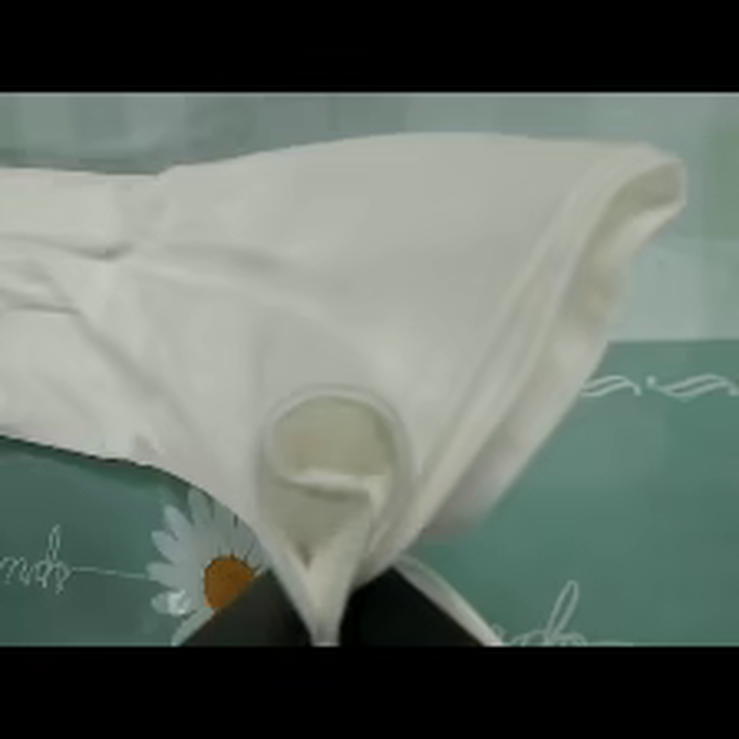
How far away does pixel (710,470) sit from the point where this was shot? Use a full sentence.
Pixel (710,470) has a depth from the camera of 320 millimetres.
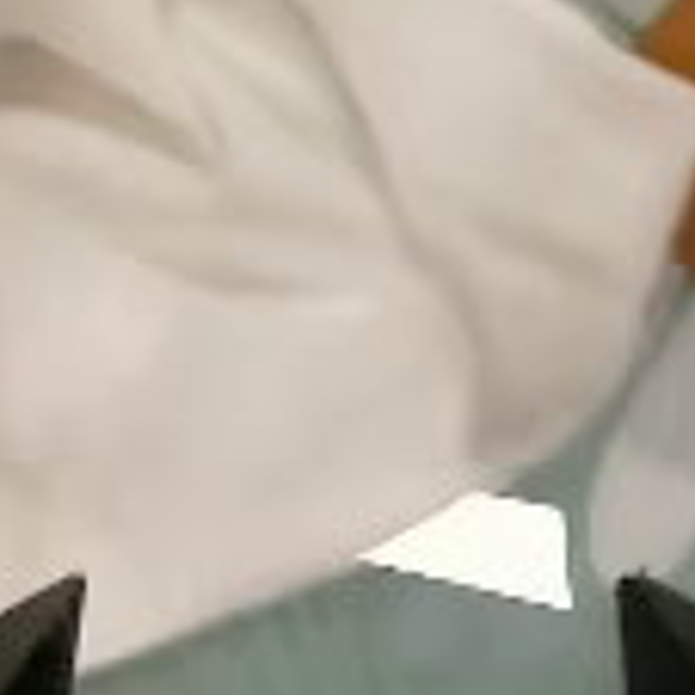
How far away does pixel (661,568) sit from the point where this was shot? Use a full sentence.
Pixel (661,568) has a depth from the camera of 192 millimetres.
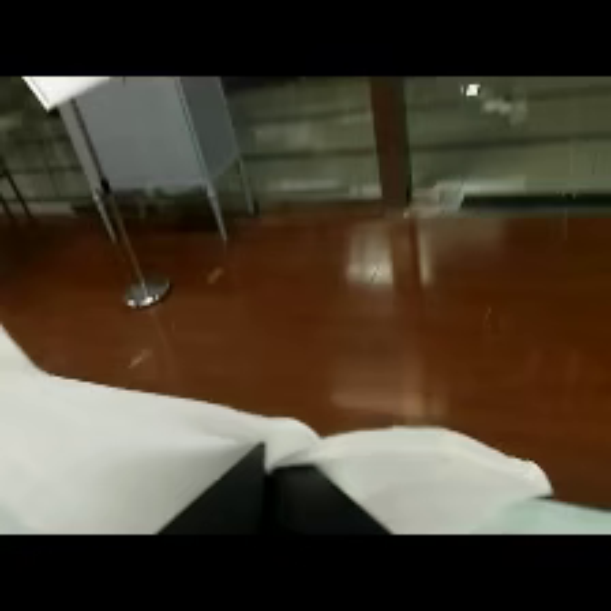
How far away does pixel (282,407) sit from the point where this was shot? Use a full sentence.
Pixel (282,407) has a depth from the camera of 1045 millimetres.
